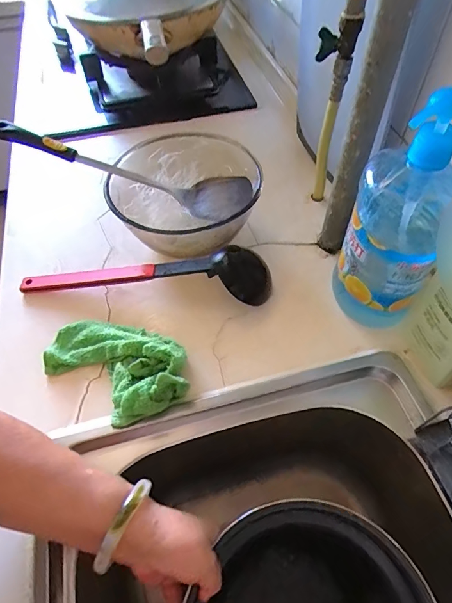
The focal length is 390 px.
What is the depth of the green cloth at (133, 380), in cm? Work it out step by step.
Edges: (43, 368), (185, 368)
Actual size ≈ 16.4 cm
Size in the image = 185 - 43 = 142 px
Depth = focal length × actual size / size in the image = 390 × 16.4 / 142 = 45.0 cm
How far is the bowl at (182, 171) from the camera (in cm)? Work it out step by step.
Edges: (103, 193), (261, 193)
Actual size ≈ 22.6 cm
Size in the image = 261 - 103 = 158 px
Depth = focal length × actual size / size in the image = 390 × 22.6 / 158 = 55.8 cm
